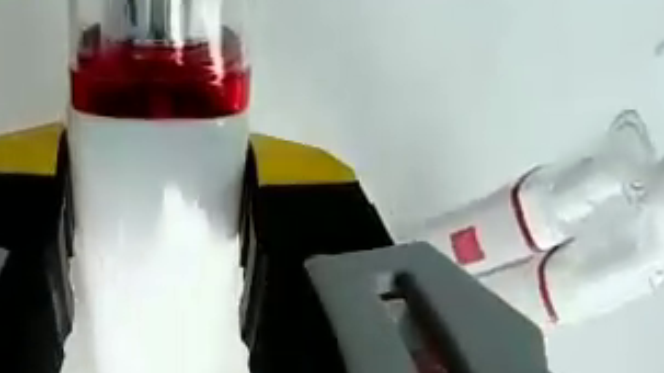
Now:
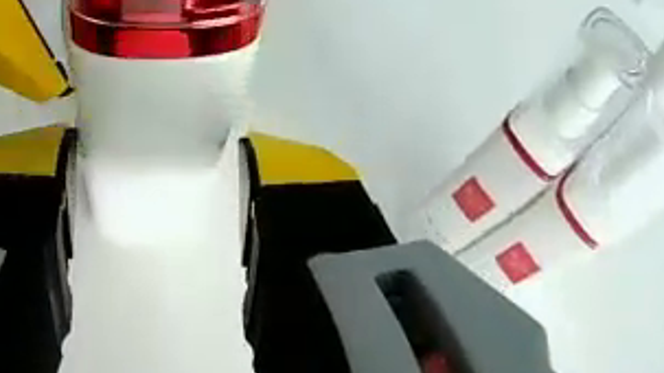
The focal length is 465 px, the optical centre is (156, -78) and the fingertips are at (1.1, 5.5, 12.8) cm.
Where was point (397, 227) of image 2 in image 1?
[395, 231]
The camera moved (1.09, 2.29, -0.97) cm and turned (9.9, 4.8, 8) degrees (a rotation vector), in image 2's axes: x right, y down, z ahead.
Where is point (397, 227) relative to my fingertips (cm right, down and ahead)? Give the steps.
Match in image 1: (395, 231)
Lens distortion: too large to triangulate
Depth ≈ 14.5 cm
Right of the camera ≈ 10.2 cm
Down from the camera ≈ 12.8 cm
Offset = (right, down, depth) - fingertips = (10.2, 12.8, 14.5) - (1.1, 5.5, 12.8) = (9.1, 7.3, 1.7) cm
Is that point where the fingertips would close? no
